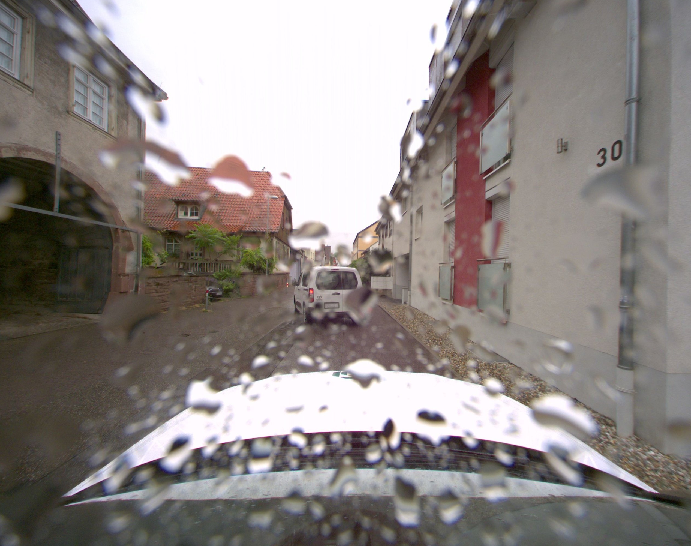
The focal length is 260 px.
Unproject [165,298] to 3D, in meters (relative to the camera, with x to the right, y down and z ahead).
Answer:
(-6.39, 0.90, 9.53)

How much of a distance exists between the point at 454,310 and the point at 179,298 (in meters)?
9.79

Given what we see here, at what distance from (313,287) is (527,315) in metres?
5.07

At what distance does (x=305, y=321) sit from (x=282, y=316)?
1810 mm

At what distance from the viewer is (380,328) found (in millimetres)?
7533

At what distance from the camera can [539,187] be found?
3940 mm

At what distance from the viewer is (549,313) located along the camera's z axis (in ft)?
12.0

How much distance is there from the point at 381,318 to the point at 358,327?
183cm

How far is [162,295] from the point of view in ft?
30.8

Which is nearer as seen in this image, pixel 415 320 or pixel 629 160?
pixel 629 160

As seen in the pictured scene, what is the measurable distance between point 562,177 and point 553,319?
1901mm

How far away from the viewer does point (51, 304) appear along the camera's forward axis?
8011mm

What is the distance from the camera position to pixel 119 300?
7.84m

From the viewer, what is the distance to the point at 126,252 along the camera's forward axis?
8106mm

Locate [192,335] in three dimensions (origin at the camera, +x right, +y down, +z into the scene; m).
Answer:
(-3.61, 1.44, 6.31)

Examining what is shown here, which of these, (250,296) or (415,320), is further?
(250,296)

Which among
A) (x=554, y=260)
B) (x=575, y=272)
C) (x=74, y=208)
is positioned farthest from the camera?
(x=74, y=208)

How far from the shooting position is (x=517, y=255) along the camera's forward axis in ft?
14.6

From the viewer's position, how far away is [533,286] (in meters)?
4.01

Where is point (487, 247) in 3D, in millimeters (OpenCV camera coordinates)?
(3045, -546, 5612)

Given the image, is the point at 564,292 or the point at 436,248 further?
the point at 436,248

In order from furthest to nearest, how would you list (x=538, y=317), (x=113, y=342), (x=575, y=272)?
(x=113, y=342) → (x=538, y=317) → (x=575, y=272)

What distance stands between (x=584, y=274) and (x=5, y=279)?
1369 cm
